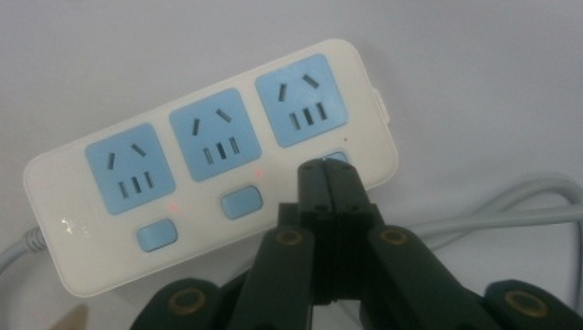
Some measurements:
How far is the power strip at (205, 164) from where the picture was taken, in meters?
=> 0.144 m
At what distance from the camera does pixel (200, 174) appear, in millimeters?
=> 144 mm
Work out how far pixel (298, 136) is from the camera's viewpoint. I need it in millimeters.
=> 143 mm
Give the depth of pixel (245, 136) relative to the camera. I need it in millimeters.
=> 143 mm
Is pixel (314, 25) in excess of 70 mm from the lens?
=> yes
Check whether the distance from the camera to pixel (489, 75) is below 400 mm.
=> yes
